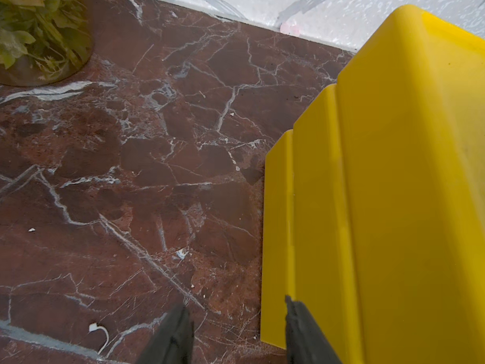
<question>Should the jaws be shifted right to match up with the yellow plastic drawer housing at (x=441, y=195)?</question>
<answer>yes</answer>
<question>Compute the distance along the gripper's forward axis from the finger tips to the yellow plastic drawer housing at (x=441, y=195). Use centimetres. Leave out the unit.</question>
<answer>4.1</answer>
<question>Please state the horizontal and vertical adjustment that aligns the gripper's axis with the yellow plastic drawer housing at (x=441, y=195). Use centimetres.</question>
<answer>right: 9.3, then up: 2.1</answer>
